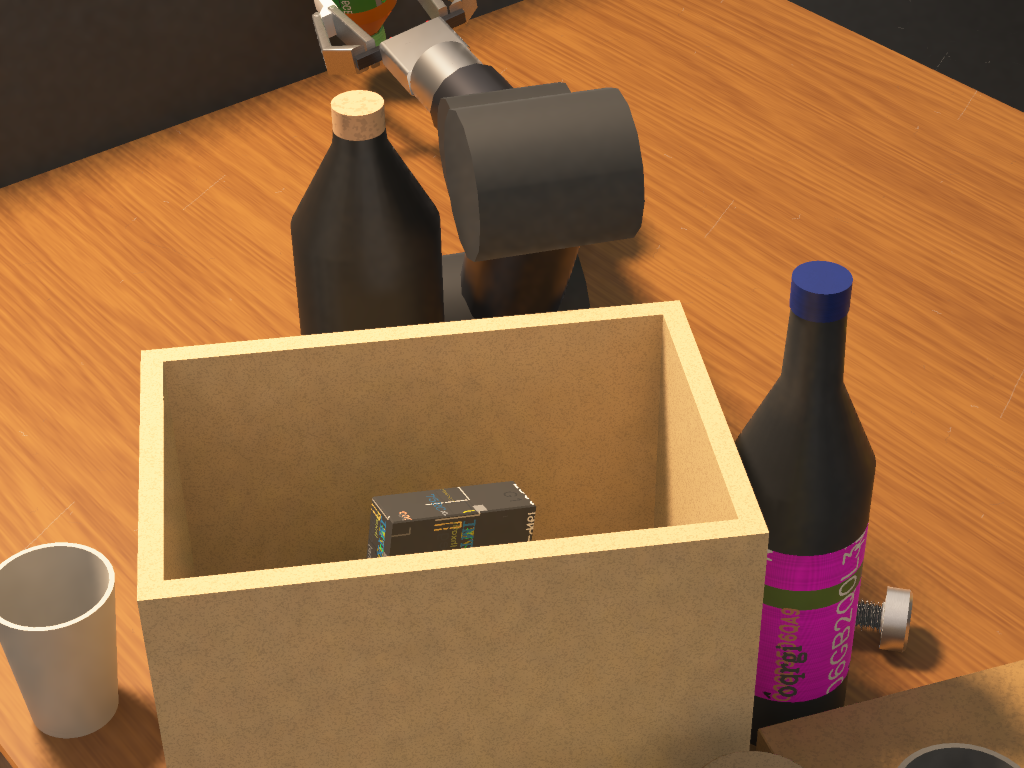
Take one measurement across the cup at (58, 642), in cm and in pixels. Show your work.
Physical span ≈ 11.3 cm
Edge pixels: (55, 543), (61, 737)
Span in pixels = √((61 - 55)² + (737 - 543)²) = 194 px
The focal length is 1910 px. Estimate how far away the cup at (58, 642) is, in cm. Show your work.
Depth = focal length × physical span / span in pixels = 1910 × 11.3 / 194 = 111.3 cm
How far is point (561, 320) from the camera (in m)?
1.059
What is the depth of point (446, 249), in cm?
152.3
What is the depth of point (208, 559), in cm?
112.0
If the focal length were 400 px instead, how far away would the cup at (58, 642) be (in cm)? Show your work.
Depth = focal length × physical span / span in pixels = 400 × 11.3 / 194 = 23.3 cm
